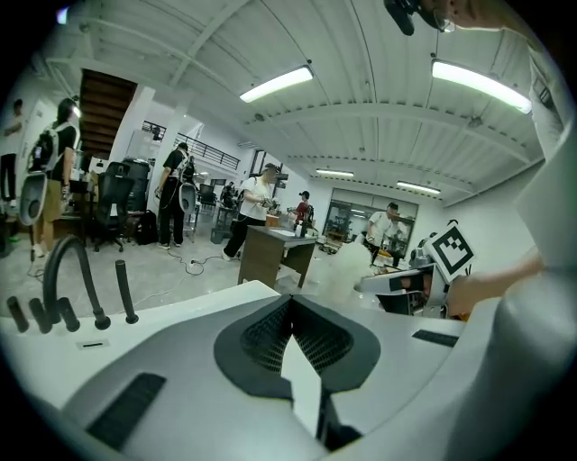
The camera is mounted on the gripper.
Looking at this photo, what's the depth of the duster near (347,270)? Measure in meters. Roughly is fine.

About 0.19 meters.

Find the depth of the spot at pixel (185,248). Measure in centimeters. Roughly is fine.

About 194 centimeters.

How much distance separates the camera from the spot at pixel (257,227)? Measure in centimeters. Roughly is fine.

About 132 centimeters.

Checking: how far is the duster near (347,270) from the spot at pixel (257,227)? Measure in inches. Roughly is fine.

About 47 inches.

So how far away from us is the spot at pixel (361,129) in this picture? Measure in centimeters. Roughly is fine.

About 199 centimeters.

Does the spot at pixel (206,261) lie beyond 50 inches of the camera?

Yes.

